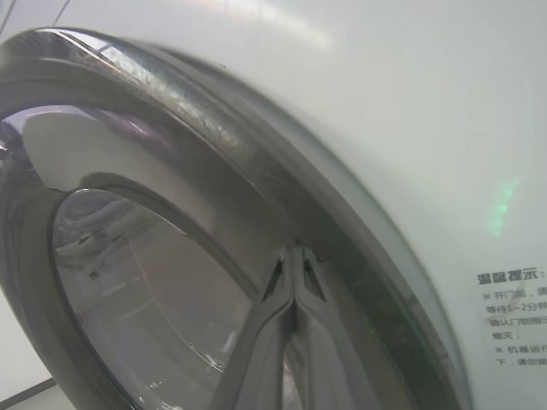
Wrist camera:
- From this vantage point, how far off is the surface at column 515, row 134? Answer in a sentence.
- The surface at column 515, row 134 has a depth from the camera of 4.2 inches.
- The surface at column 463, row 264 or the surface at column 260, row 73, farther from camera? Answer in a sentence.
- Out of the surface at column 463, row 264 and the surface at column 260, row 73, the one further from the camera is the surface at column 260, row 73.
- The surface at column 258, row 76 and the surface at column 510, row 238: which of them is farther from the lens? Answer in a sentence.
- Of the surface at column 258, row 76 and the surface at column 510, row 238, the one with the larger depth is the surface at column 258, row 76.
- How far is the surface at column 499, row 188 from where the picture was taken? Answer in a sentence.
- The depth at the surface at column 499, row 188 is 4.4 inches.
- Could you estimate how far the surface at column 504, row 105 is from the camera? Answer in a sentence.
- The surface at column 504, row 105 is at a depth of 4.1 inches.
